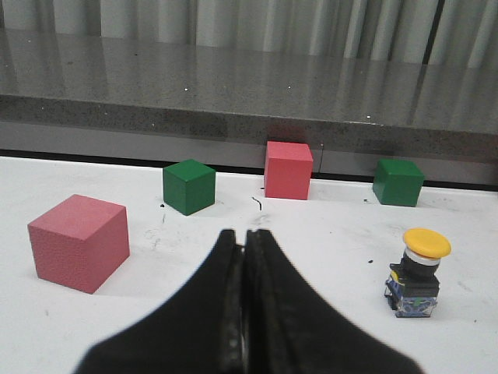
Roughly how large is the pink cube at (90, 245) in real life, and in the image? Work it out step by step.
True span ≈ 9.4 cm
Opposite edges: (28, 230), (129, 255)
Apparent span = √((129 − 28)² + (255 − 230)²) = 104 px
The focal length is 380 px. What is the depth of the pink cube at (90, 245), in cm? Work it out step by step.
Depth = focal length × true span ÷ apparent span = 380 × 9.4 ÷ 104 = 34.3 cm
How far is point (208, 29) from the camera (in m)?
1.097
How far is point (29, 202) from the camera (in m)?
0.468
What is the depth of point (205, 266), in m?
0.096
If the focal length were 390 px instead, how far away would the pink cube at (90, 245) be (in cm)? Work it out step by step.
Depth = focal length × true span ÷ apparent span = 390 × 9.4 ÷ 104 = 35.2 cm
